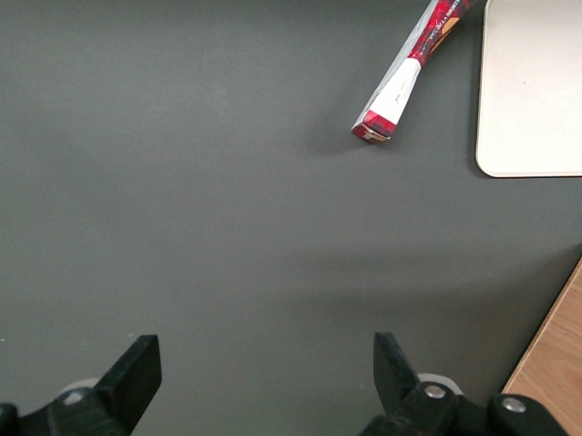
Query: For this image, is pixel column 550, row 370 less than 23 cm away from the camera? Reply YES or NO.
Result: NO
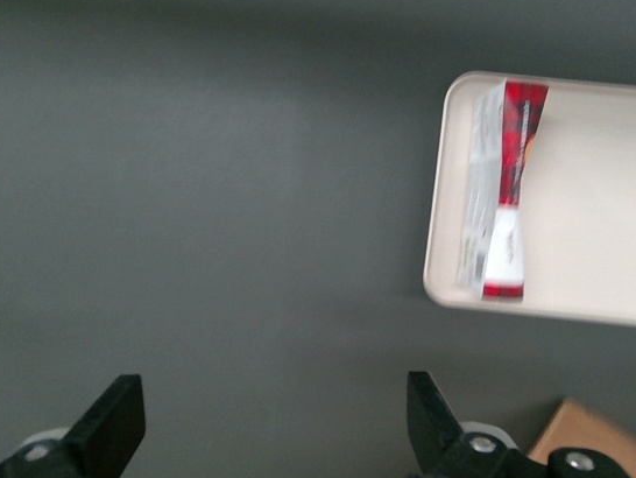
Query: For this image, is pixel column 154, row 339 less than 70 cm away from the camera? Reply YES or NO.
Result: YES
